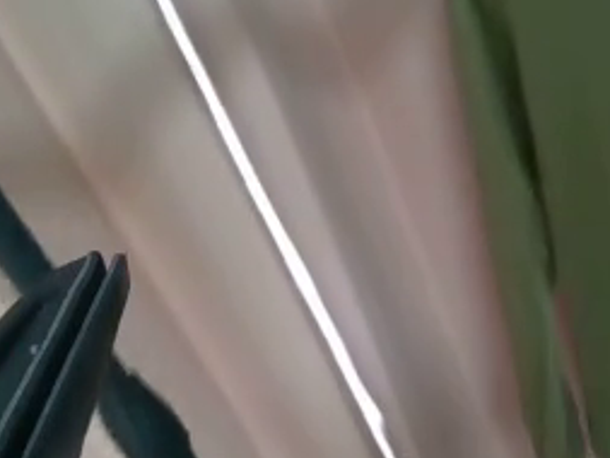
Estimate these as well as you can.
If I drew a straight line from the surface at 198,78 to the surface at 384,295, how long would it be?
28.2 centimeters.
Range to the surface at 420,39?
63.8 centimeters.
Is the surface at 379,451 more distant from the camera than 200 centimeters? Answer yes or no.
No.
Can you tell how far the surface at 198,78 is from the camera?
57.4 centimeters.
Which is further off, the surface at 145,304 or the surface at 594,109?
The surface at 145,304.
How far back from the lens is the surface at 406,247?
73.5 centimeters.
